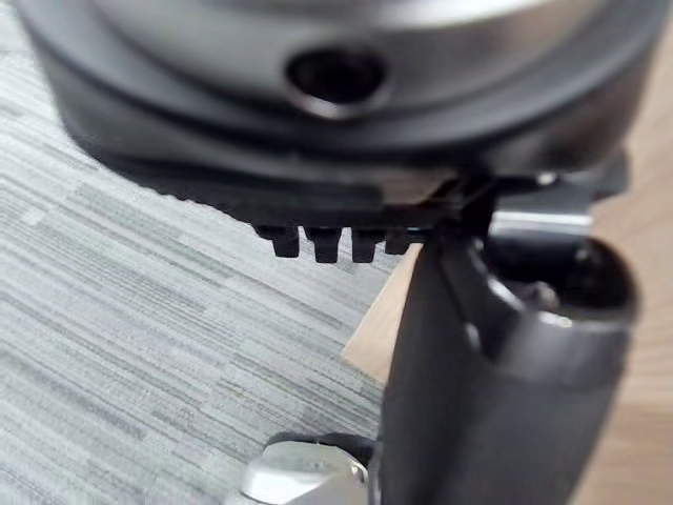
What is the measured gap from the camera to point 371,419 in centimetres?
56.6

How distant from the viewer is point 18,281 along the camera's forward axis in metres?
0.578

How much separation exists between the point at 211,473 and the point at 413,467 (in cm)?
57.0

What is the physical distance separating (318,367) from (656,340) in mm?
507

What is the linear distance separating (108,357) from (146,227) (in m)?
0.265

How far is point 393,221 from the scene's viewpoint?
0.077 meters

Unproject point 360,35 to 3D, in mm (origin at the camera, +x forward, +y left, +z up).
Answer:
(40, -1, 30)

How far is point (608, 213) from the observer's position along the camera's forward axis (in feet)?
0.398

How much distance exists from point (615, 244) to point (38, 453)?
0.751 meters

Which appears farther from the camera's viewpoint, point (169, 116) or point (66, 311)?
point (66, 311)

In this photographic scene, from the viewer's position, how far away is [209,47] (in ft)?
0.133

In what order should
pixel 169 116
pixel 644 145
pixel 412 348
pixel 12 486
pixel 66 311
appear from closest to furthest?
pixel 169 116, pixel 412 348, pixel 644 145, pixel 12 486, pixel 66 311

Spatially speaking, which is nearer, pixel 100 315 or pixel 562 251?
pixel 562 251

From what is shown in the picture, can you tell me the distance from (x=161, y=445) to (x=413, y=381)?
1.974ft

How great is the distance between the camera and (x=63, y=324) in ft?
1.832

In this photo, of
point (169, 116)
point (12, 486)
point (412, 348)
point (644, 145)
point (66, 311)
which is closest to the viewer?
point (169, 116)

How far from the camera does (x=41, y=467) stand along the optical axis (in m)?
0.472

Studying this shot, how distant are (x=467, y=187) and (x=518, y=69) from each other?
0.019 metres

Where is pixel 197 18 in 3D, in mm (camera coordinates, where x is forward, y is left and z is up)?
(38, 19, 31)

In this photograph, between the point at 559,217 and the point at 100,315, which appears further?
the point at 100,315

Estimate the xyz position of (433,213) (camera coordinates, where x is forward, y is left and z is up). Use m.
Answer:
(0.070, -0.019, 0.013)

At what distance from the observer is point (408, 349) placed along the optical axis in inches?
2.80

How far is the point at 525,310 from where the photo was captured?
0.148 ft
